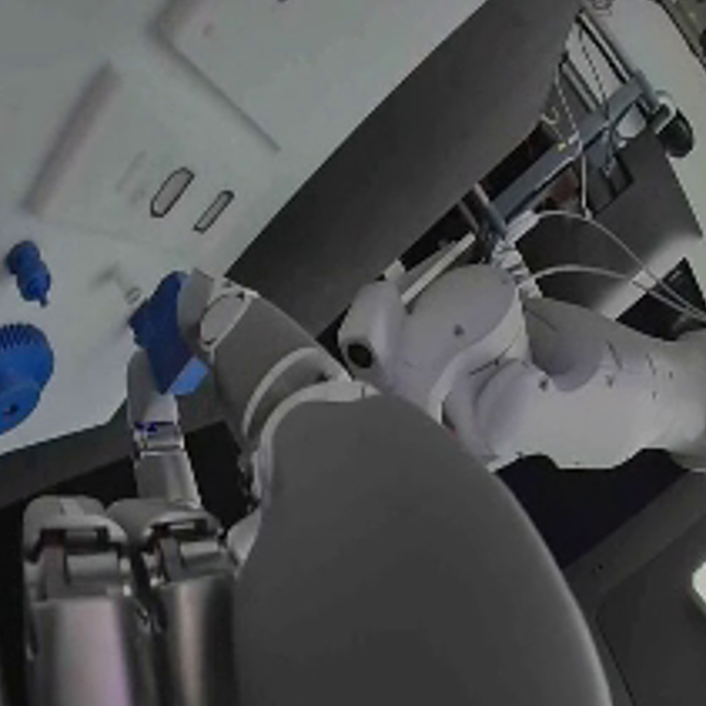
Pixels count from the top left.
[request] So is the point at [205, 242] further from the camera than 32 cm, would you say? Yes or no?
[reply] No
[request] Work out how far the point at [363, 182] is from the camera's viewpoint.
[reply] Around 36.9 cm
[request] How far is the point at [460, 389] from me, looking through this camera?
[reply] Around 28.4 cm
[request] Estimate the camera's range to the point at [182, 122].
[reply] Around 16.3 cm
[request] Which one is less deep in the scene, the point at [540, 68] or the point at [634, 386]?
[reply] The point at [634, 386]
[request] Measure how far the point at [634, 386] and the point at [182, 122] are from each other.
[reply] Around 32.6 cm
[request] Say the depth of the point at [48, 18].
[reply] Around 9.4 cm
